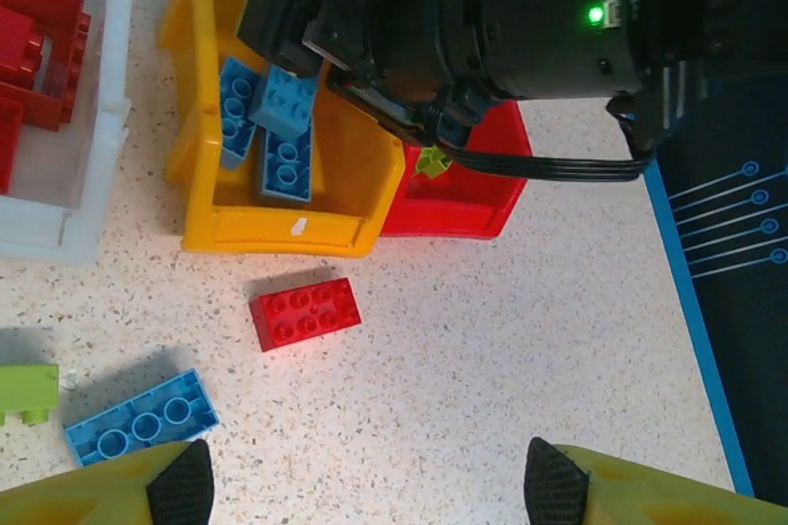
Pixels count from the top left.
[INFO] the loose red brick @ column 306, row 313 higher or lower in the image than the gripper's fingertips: higher
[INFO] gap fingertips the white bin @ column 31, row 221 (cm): 20.4
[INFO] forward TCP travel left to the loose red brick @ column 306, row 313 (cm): 20.3
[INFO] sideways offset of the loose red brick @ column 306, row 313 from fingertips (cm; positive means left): 3.9
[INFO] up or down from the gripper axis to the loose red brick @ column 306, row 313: down
